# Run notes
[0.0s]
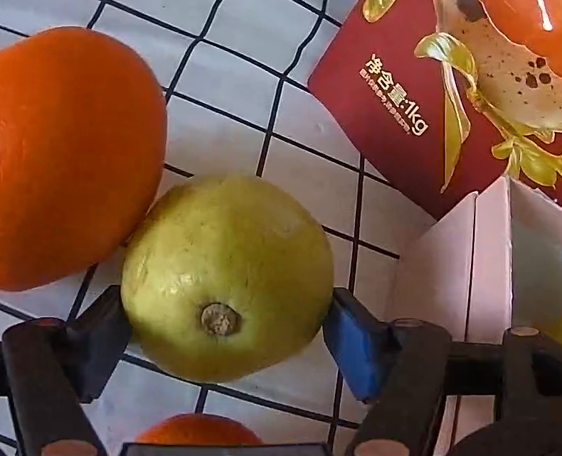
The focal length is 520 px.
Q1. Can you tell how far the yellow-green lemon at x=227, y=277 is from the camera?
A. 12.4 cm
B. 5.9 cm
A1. A

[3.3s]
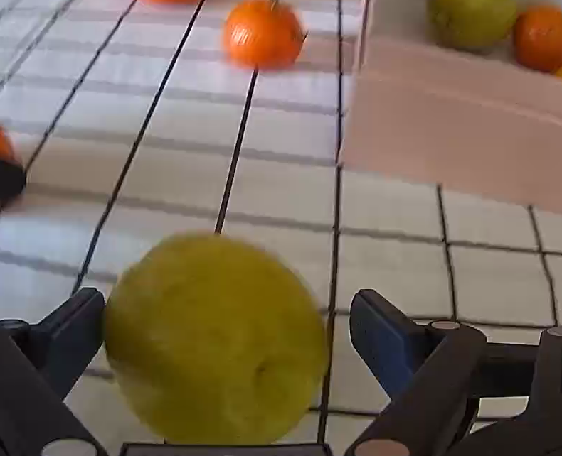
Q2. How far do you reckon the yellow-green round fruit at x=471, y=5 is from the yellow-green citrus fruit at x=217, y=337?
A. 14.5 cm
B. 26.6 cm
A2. B

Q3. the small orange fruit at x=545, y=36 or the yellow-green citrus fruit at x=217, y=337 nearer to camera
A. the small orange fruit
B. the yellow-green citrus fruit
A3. B

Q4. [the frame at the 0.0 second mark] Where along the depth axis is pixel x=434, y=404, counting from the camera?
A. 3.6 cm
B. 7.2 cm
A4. B

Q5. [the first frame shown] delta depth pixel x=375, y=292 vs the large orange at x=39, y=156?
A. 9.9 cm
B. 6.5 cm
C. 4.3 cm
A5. A

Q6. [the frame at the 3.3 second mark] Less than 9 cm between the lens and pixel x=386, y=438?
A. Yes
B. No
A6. A

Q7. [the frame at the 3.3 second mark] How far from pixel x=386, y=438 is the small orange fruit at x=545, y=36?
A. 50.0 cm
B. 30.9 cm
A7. B

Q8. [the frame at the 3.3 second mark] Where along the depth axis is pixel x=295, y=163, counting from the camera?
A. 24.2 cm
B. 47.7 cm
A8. A

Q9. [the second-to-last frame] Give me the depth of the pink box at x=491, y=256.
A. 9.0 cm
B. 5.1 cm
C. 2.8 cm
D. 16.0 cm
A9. D

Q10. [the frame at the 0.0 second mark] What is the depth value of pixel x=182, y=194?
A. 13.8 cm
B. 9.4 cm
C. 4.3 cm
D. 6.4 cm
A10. A

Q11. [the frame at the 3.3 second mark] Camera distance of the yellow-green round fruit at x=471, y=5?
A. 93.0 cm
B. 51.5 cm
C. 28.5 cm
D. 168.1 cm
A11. C

